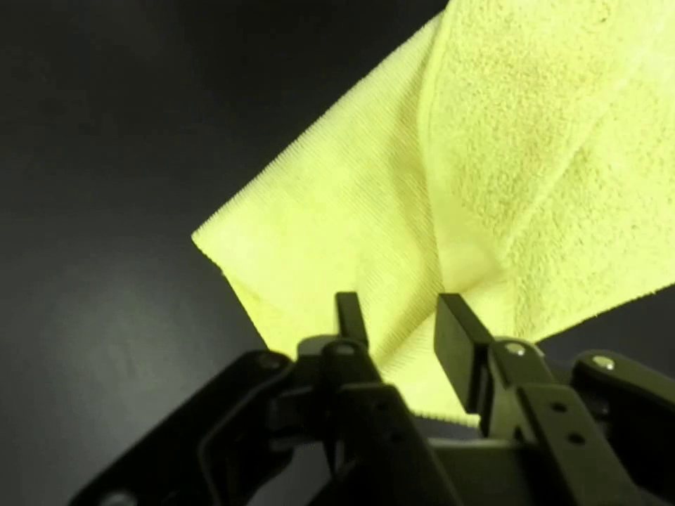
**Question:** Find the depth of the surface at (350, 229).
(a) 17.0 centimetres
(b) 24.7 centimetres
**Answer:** b

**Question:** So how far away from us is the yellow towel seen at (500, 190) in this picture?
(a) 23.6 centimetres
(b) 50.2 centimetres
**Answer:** a

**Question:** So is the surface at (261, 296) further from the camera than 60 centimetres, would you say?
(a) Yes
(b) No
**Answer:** b

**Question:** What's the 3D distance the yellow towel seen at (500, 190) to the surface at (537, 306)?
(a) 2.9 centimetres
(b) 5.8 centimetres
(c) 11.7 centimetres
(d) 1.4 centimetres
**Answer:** b

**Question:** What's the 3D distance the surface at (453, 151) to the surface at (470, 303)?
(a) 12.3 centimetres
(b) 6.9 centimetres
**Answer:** b

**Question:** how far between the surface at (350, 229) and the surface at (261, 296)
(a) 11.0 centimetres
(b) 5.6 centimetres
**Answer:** b

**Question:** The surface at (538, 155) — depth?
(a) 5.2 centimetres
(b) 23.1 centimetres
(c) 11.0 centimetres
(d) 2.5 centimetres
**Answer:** b

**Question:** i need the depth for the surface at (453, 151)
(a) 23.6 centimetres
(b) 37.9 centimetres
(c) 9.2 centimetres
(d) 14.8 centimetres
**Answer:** a

